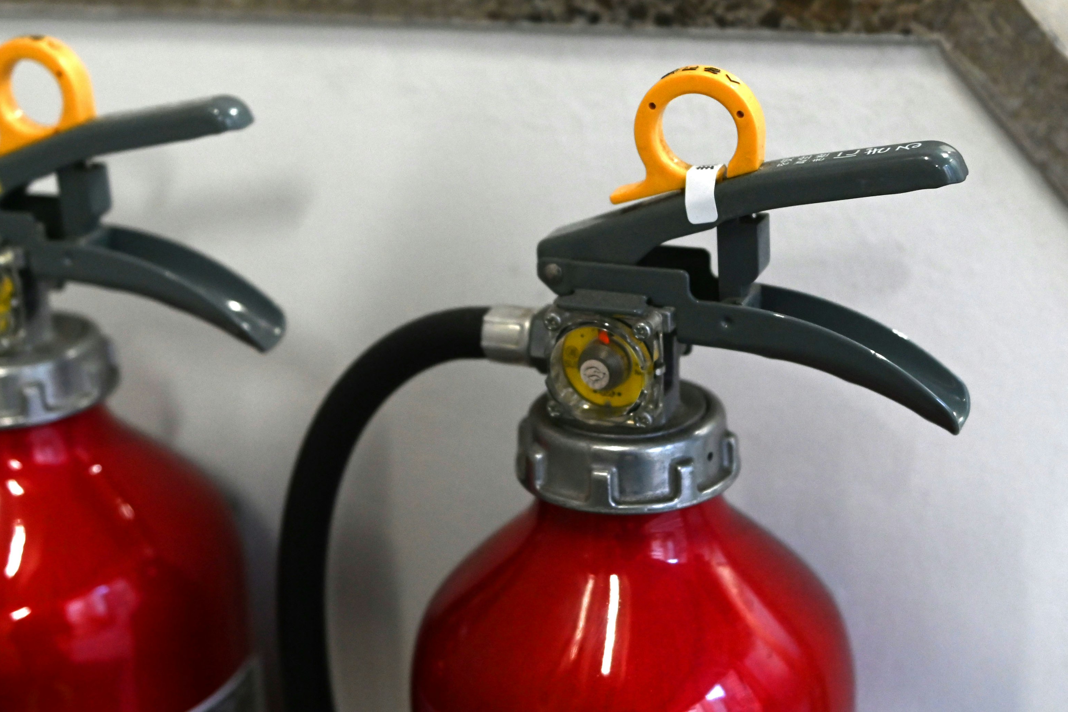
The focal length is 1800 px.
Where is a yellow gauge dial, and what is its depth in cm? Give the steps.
Location: (601, 366)
Edges: (565, 335), (637, 398)
Size in the image = sqrt((637 - 565)**2 + (398 - 335)**2) = 96 px
True size ~ 2.9 cm
Depth = focal length * true size / size in the image = 1800 * 2.9 / 96 = 54.4 cm
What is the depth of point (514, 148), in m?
0.67
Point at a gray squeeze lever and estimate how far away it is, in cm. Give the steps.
Location: (746, 256)
Edges: (552, 232), (964, 386)
Size in the image = sqrt((964 - 552)**2 + (386 - 232)**2) = 440 px
True size ~ 12.9 cm
Depth = focal length * true size / size in the image = 1800 * 12.9 / 440 = 52.8 cm
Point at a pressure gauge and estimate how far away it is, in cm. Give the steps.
Location: (606, 369)
Edges: (557, 332), (656, 409)
Size in the image = sqrt((656 - 557)**2 + (409 - 332)**2) = 125 px
True size ~ 3.8 cm
Depth = focal length * true size / size in the image = 1800 * 3.8 / 125 = 54.7 cm
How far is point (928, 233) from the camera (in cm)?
61.7
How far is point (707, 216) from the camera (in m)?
0.52
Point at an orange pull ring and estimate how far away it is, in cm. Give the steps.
Location: (662, 151)
Edges: (610, 195), (752, 92)
Size in the image = sqrt((752 - 610)**2 + (195 - 92)**2) = 175 px
True size ~ 5.0 cm
Depth = focal length * true size / size in the image = 1800 * 5.0 / 175 = 51.4 cm
